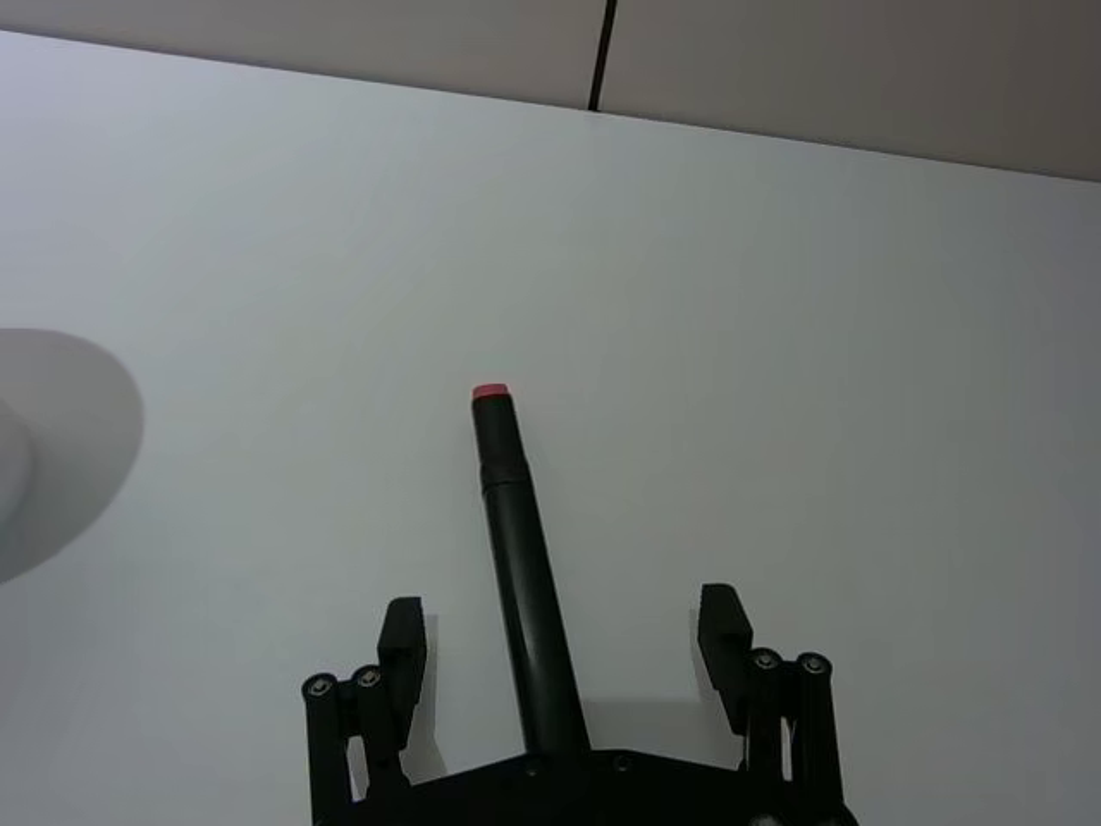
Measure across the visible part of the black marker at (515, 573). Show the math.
Real span ~ 1.5 cm
Edges: (497, 578), (550, 566)
Apparent span = sqrt((550 - 497)**2 + (578 - 566)**2) = 54 px
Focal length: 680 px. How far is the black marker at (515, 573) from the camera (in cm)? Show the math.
Distance from the camera = focal length * real span / apparent span = 680 * 1.5 / 54 = 18.9 cm
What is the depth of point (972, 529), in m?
0.24
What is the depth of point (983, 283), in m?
0.31
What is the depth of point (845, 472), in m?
0.25
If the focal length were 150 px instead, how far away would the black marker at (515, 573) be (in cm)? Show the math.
Distance from the camera = focal length * real span / apparent span = 150 * 1.5 / 54 = 4.2 cm
